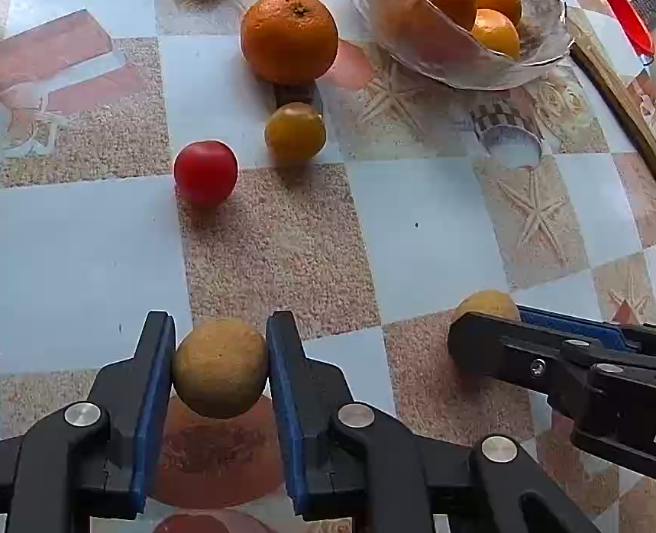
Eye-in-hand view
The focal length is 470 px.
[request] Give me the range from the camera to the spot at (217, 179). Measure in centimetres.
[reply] 14.5 cm
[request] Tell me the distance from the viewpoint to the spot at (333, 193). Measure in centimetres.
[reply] 17.6 cm
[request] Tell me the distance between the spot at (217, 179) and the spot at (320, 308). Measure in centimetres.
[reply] 5.6 cm
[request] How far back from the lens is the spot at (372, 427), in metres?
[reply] 0.083 m
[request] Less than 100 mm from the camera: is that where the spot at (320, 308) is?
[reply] No
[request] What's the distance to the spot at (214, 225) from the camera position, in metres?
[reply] 0.156 m
